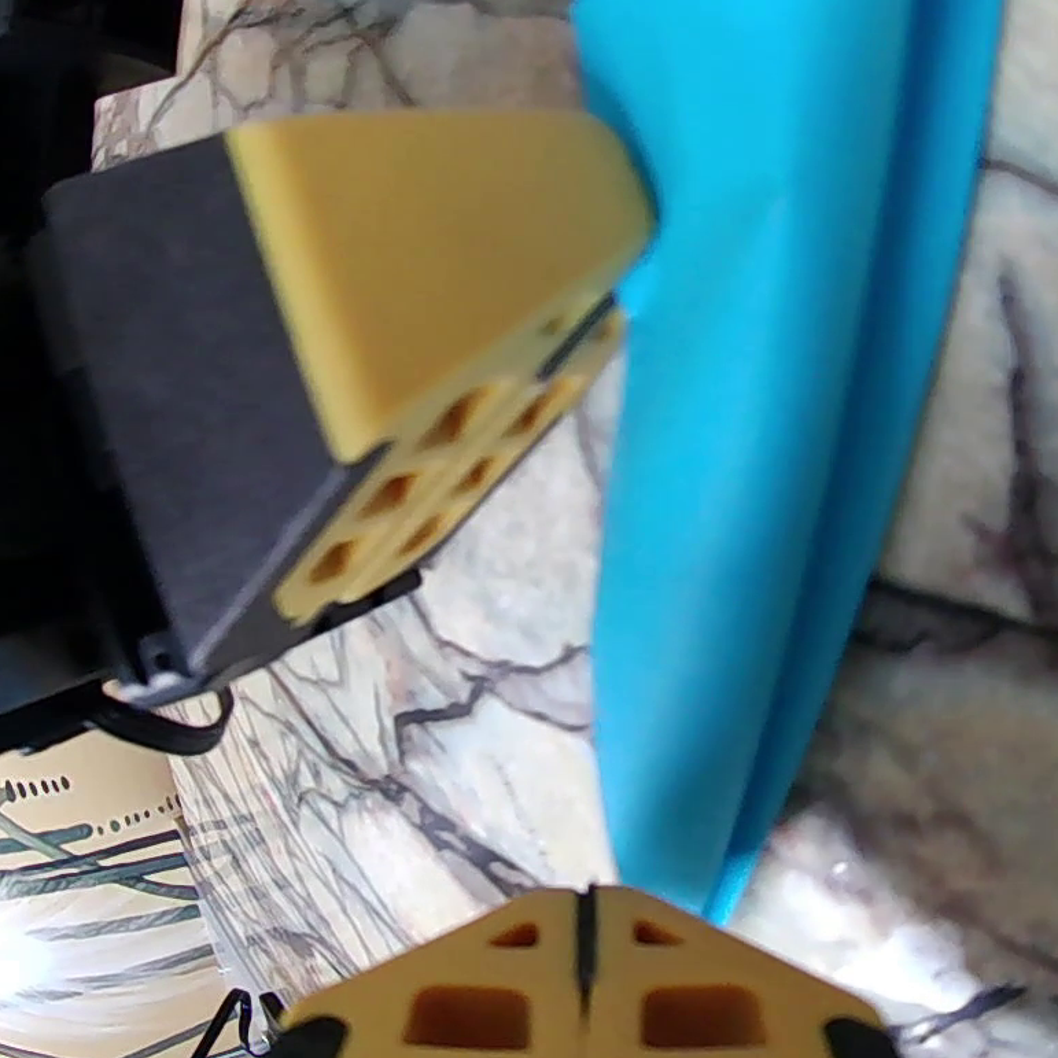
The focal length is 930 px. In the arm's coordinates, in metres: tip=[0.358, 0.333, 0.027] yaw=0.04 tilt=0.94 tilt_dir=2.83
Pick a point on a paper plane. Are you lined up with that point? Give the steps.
Paper plane: at (788, 236)
Spot straight below the gripper: (699, 814)
Gap right in the picture: about 0.010 m
Gap up in the picture: about 0.064 m
Picture right, in the arm's axes = (cos(yaw), sin(yaw)) = (cos(0.04), sin(0.04)) = (0.999, 0.040)
Picture up, in the arm's axes = (-sin(yaw), cos(yaw)) = (-0.040, 0.999)
Move = gap right * picture right + gap up * picture up = 0.010 * (0.999, 0.040) + 0.064 * (-0.040, 0.999) = (0.007, 0.064) m
Target = tip + move = (0.358, 0.333) + (0.007, 0.064) = (0.365, 0.397) m
Distance to move = sqrt(0.007^2 + 0.064^2) = 0.064 m
Lined up (within 0.02 m)? 0.064 >= 0.02, so no
